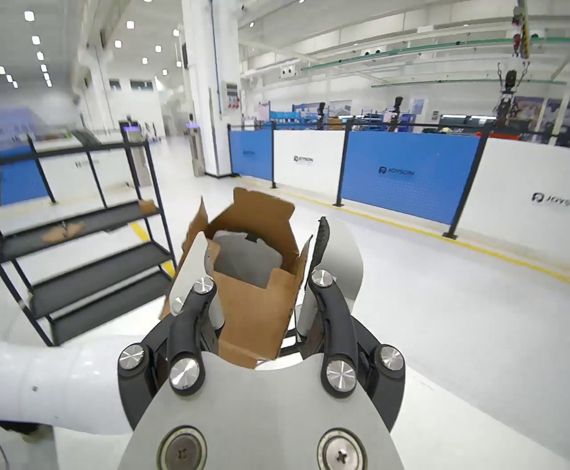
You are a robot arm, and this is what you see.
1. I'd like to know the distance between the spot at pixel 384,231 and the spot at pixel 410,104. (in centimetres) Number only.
398.0
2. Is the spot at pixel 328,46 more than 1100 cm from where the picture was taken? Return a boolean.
false
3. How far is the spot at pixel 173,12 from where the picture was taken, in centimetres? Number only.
439.2
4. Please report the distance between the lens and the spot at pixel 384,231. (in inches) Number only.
97.9
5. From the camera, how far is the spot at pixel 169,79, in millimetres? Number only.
5194
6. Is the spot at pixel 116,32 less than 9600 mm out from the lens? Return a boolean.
true
